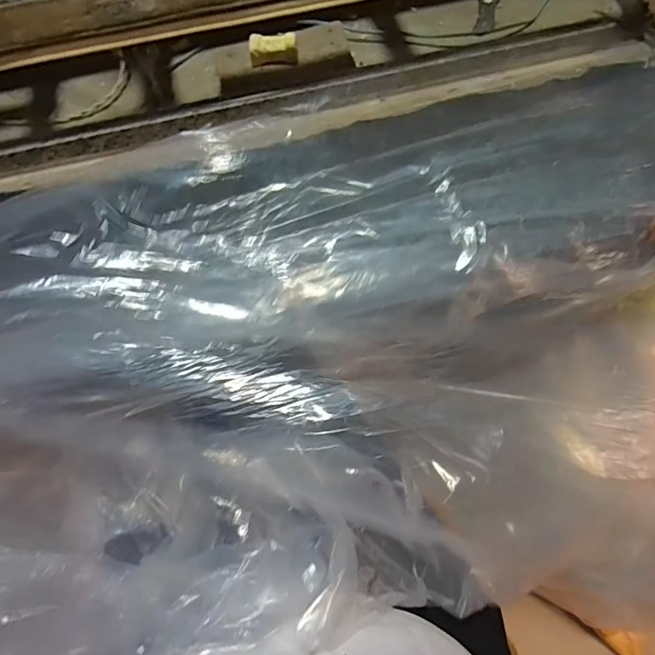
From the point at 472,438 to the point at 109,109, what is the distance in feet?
1.809

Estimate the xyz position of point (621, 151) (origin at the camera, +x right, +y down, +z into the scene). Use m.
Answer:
(0.289, -0.173, 0.366)

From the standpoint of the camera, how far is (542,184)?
36.6 cm

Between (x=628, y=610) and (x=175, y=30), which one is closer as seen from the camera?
(x=175, y=30)

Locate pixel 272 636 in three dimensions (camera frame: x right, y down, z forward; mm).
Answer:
(-42, 237, 291)

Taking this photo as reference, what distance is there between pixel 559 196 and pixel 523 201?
35 millimetres

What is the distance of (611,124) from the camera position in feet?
1.220

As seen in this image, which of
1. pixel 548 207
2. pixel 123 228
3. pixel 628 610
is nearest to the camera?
pixel 123 228

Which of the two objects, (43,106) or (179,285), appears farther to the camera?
(43,106)

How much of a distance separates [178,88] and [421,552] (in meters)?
0.565

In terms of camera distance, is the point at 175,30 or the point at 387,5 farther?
the point at 387,5

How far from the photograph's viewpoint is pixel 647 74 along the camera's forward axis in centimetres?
39.2

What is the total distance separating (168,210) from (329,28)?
11.26 inches

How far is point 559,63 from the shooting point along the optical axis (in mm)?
406

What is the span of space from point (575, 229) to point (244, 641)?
0.449 meters

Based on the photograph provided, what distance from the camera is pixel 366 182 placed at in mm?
377

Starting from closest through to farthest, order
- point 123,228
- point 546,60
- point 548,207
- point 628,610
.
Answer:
1. point 123,228
2. point 548,207
3. point 546,60
4. point 628,610

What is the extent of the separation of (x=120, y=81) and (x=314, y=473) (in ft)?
1.565

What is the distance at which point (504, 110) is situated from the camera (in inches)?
15.36

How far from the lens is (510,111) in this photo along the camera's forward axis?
0.389 metres

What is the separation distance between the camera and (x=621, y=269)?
360 millimetres

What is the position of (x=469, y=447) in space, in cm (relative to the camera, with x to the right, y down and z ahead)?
(16.2, 13.8, 43.1)

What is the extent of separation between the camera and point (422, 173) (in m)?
0.365
